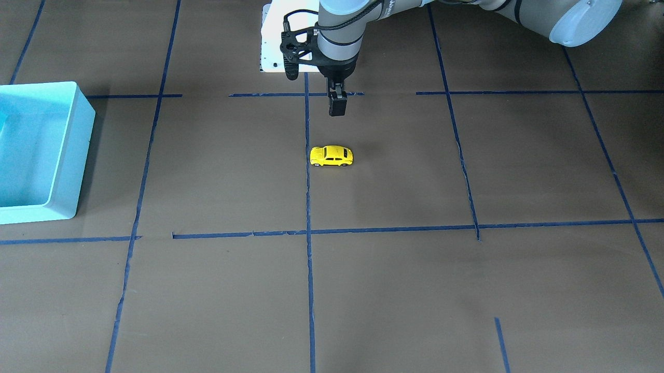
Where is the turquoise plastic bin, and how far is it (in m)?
(46, 129), 0.911 m
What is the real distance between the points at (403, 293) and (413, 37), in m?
0.772
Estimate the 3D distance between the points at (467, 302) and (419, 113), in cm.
50.1
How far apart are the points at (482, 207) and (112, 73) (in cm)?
105.3
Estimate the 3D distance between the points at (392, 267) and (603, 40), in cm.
102.1
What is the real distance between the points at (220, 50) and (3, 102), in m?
0.545
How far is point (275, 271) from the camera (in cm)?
79.1
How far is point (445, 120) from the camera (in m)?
0.978
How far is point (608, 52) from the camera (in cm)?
112.2
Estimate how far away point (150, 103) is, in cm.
96.1
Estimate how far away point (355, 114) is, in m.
0.974
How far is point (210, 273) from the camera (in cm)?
78.7
